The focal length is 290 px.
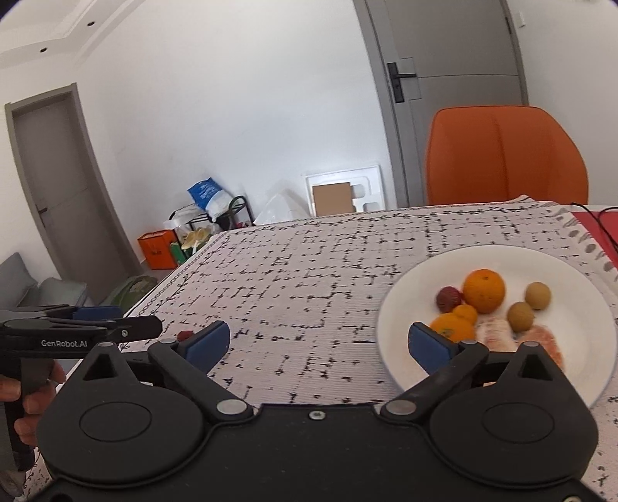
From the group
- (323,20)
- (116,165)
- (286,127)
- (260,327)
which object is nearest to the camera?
(260,327)

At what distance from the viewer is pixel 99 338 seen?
152mm

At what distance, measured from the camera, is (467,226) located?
366 mm

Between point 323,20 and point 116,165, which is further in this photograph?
point 116,165

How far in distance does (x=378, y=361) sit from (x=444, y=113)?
2.120 ft

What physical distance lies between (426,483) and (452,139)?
2.334 ft

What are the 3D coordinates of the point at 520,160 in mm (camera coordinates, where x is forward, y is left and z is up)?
(583, -528, 246)

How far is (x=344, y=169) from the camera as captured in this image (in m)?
1.672

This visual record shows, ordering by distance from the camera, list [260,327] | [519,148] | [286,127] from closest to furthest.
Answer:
[260,327]
[519,148]
[286,127]

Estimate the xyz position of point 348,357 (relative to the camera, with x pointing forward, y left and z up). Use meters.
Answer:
(0.237, -0.027, -0.088)

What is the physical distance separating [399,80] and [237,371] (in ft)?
5.179

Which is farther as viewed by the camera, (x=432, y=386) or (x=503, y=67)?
(x=503, y=67)

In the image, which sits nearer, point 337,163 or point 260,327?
point 260,327

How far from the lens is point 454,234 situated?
355mm

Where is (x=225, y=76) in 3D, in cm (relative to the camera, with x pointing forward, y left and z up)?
(153.6, 58.9, 115.2)

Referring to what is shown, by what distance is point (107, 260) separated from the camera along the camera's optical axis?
7.111 ft

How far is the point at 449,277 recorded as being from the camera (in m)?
0.256

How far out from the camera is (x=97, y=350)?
69 mm

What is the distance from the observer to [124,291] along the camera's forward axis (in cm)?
220.1

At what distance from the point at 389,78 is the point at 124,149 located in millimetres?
2206

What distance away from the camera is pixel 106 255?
2.153m

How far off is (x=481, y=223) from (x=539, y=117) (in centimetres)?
50.8

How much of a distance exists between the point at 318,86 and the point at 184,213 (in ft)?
4.226
